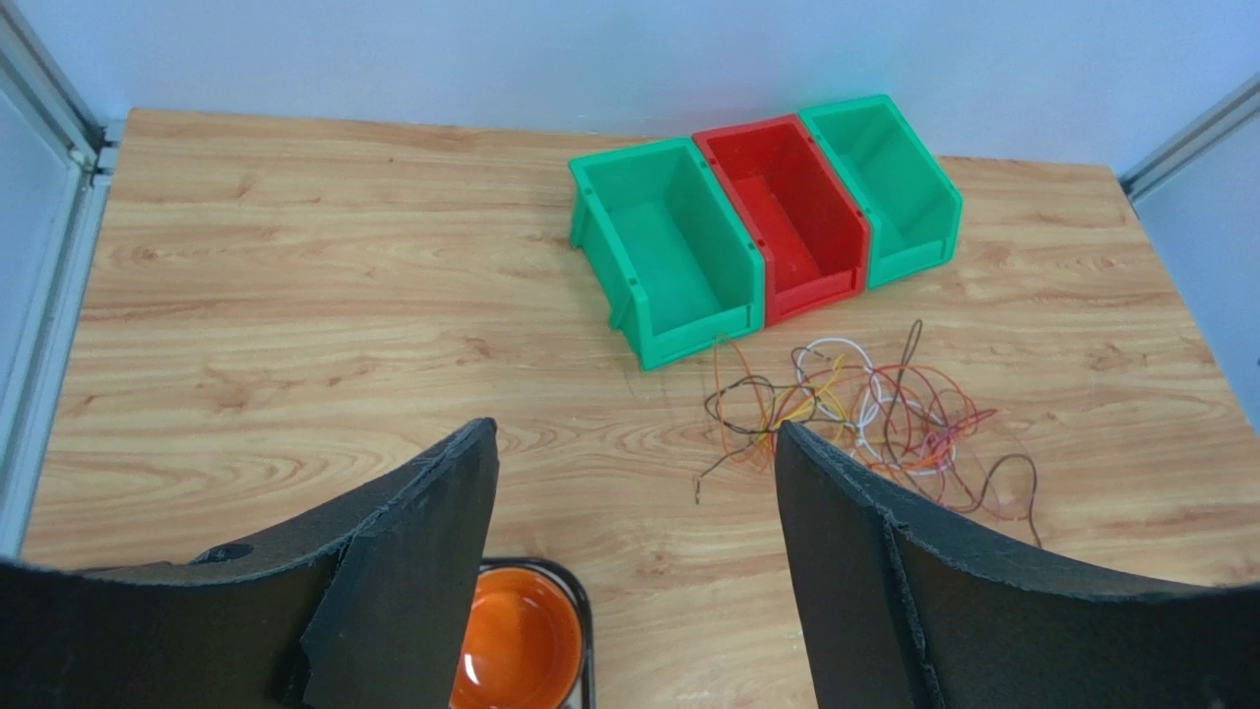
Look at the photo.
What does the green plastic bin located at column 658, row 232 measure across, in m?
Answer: 0.130
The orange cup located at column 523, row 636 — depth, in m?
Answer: 0.428
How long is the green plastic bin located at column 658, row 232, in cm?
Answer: 18.3
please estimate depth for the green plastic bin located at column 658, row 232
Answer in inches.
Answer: 24.2
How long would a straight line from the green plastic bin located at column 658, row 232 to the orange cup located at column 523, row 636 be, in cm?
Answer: 37.3
